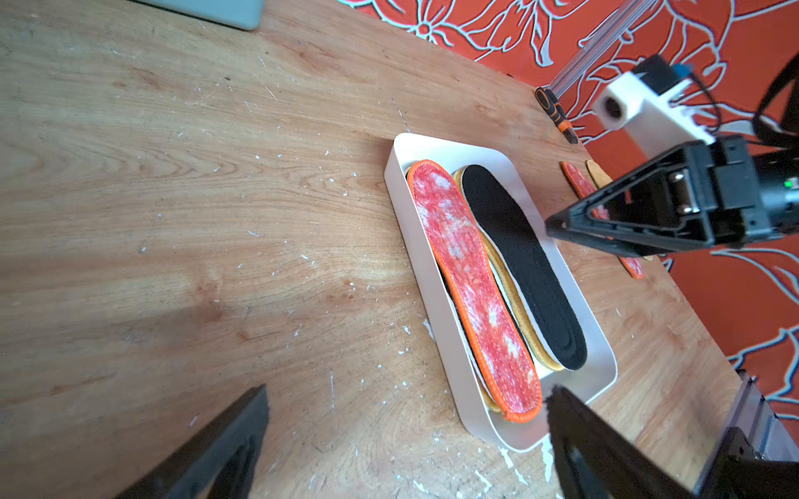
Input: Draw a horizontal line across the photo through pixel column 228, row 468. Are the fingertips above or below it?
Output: above
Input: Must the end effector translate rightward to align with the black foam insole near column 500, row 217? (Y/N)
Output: Y
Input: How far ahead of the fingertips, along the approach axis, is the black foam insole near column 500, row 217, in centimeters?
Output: 24
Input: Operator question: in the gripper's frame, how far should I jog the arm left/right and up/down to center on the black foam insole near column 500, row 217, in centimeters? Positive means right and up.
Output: (11, -4)
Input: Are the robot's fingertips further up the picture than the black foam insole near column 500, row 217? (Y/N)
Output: N
